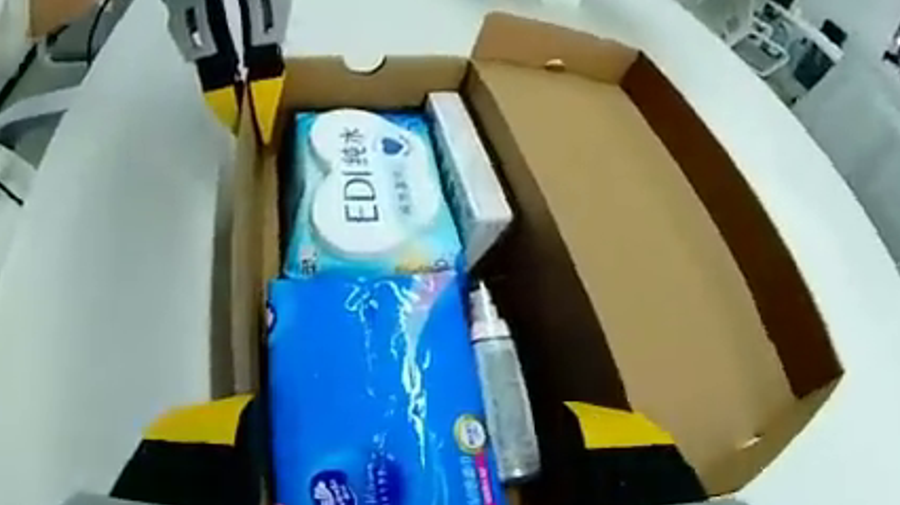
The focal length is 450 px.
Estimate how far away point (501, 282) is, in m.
0.264
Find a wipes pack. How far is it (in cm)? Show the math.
Pixel: (368, 199)
Endpoints: (292, 192), (442, 192)
Size in pixels = 442 - 292 = 150 px
Actual size ≈ 8.7 cm
Distance from the camera = focal length · actual size / size in pixels = 450 · 8.7 / 150 = 26.1 cm
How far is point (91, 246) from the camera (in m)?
0.269
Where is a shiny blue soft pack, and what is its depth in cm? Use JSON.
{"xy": [383, 457], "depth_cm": 16.2}
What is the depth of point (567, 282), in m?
0.204
